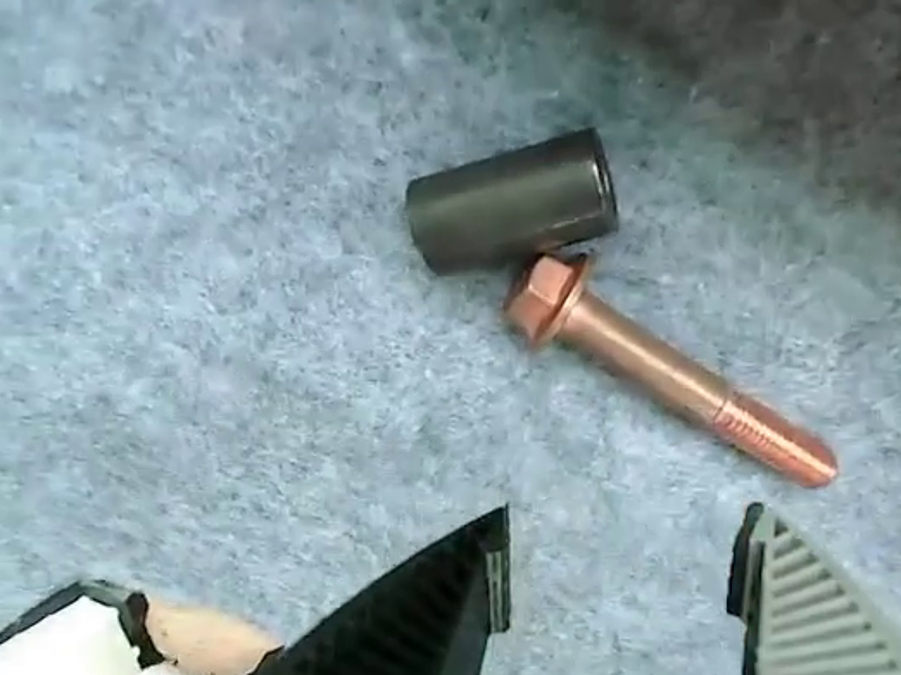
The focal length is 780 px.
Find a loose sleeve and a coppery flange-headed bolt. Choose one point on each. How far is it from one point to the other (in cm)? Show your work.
Loose sleeve: pixel (513, 197), depth ≈ 13.2 cm
Coppery flange-headed bolt: pixel (660, 363), depth ≈ 14.8 cm
Gap in the image plane ≈ 3.8 cm
Depth gap = 14.8 - 13.2 = 1.6 cm
Straight-line distance = √(gap in the image plane² + depth gap²) = √(3.8² + 1.6²) = 4.1 cm
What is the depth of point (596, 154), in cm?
12.8
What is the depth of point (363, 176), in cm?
14.0
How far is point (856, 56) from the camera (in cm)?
12.0
